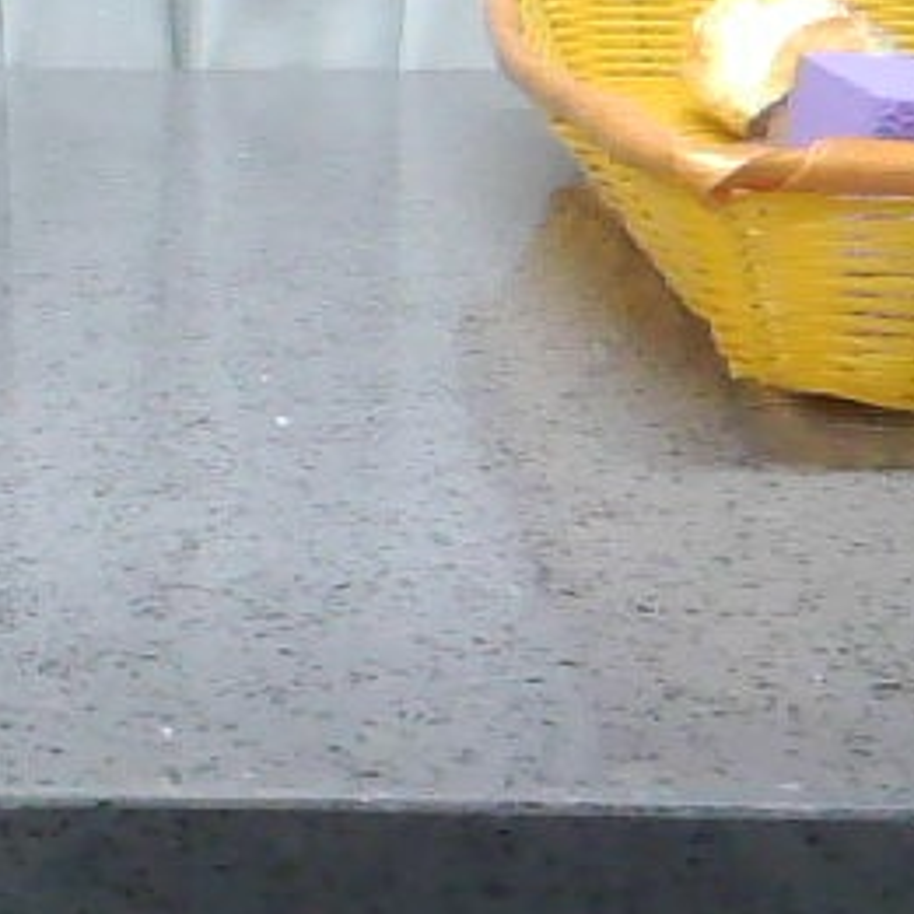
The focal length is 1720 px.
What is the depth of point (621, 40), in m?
0.668
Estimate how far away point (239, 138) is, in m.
0.849
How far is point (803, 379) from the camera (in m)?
0.372
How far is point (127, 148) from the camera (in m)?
0.848
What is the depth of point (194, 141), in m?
0.872
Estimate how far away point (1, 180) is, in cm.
86.1
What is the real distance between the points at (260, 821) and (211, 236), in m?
0.678
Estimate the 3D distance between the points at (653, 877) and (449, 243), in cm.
64.1
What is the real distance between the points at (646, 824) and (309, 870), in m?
0.049
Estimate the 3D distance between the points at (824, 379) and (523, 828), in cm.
16.7
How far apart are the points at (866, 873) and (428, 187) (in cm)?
64.5
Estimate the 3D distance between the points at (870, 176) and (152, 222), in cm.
57.0
